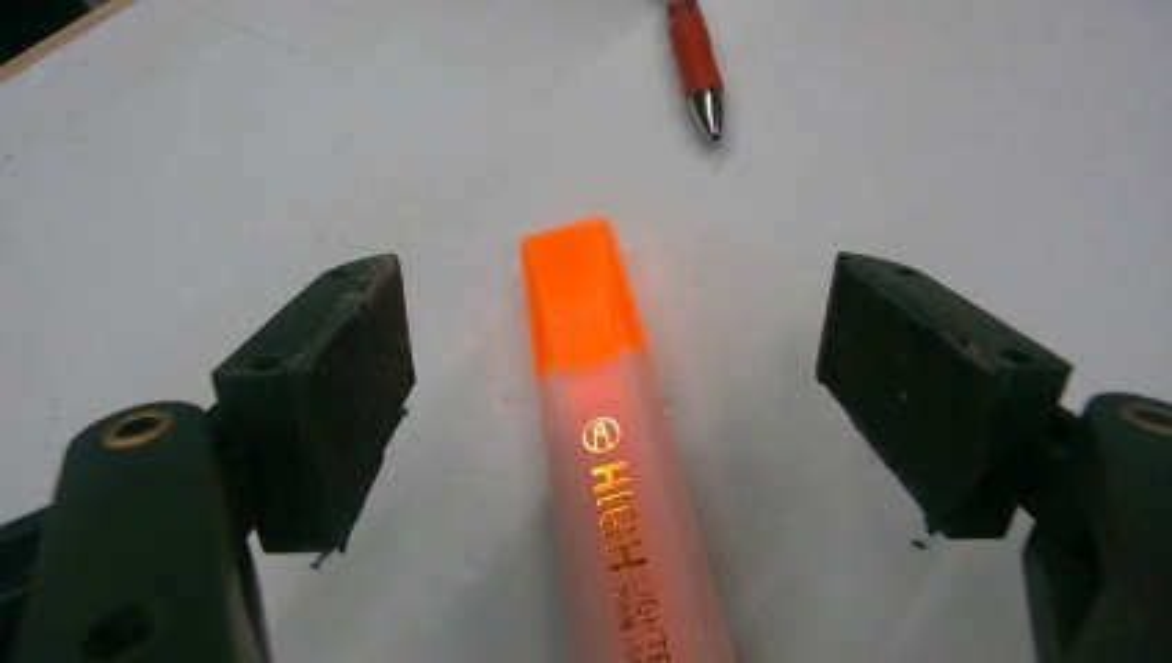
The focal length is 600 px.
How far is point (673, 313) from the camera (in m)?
0.139
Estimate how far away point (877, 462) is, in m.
0.111
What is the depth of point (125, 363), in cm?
16.9
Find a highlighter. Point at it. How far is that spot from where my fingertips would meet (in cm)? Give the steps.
Where the fingertips would meet: pixel (612, 306), depth ~ 10.8 cm
Highlighter: pixel (637, 575), depth ~ 9.6 cm
Ahead = object depth - fingertip depth = 9.6 - 10.8 = -1.2 cm
Right of the fingertips ~ 0.3 cm
Down from the fingertips ~ 4.4 cm
Total distance = sqrt(ahead**2 + right**2 + down**2) = sqrt((-1.2)**2 + 0.3**2 + 4.4**2) = 4.6 cm
